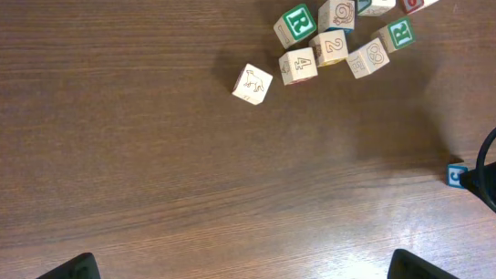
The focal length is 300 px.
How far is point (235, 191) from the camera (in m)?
0.338
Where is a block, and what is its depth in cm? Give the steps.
Position in the image: (294, 25)
Edges: (277, 35), (311, 16)
Size in pixels = √((311 - 277)² + (35 - 16)²) = 39 px
Physical size ≈ 3.9 cm
Depth = focal length · physical size / size in pixels = 300 · 3.9 / 39 = 30.0 cm
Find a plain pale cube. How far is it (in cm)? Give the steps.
Position in the image: (331, 21)
Edges: (318, 15), (354, 15)
Size in pixels = 354 - 318 = 36 px
Physical size ≈ 3.8 cm
Depth = focal length · physical size / size in pixels = 300 · 3.8 / 36 = 31.7 cm
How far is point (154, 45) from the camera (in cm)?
31.0
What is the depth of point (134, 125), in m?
0.311
